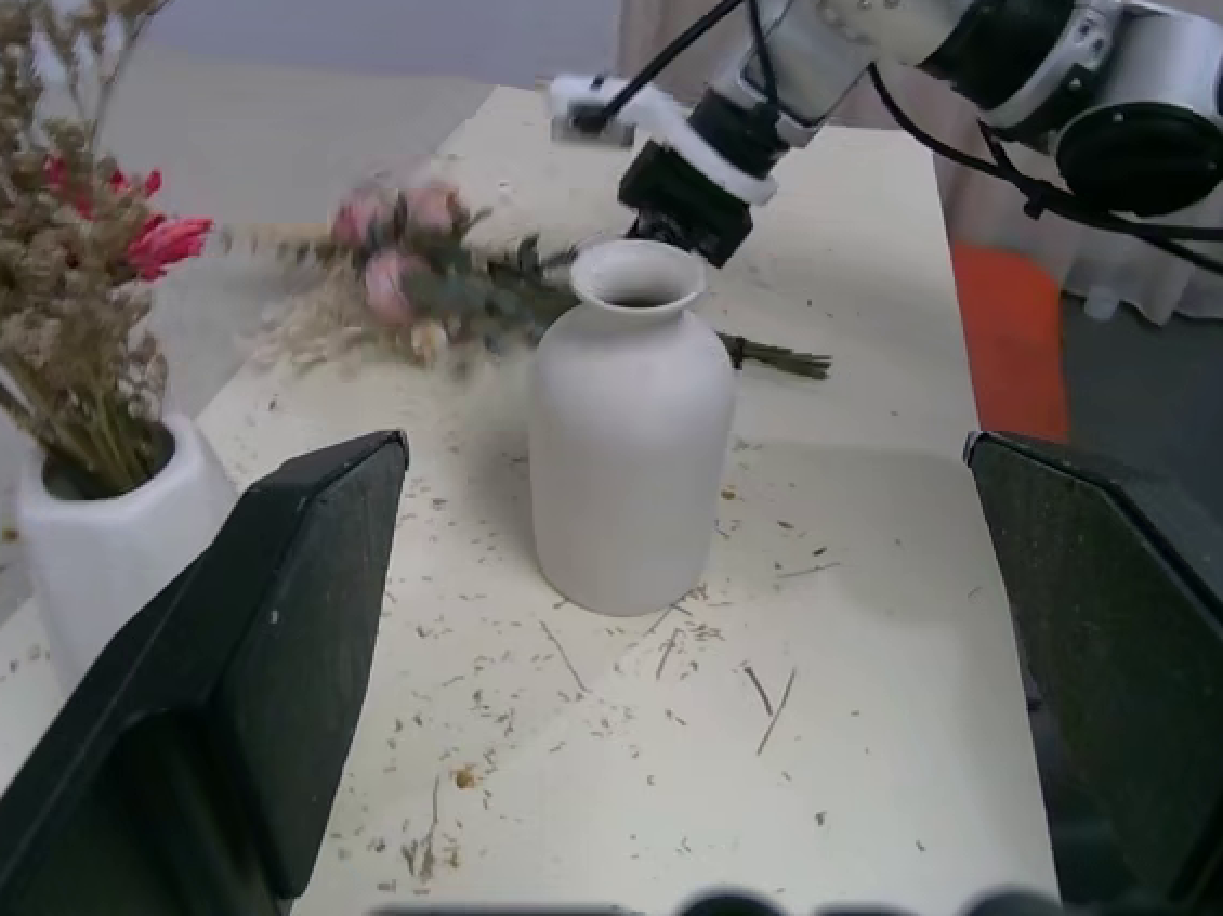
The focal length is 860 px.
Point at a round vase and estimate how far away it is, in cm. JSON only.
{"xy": [628, 427], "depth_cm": 27.9}
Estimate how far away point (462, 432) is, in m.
0.421
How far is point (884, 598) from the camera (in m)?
0.346
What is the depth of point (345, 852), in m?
0.268
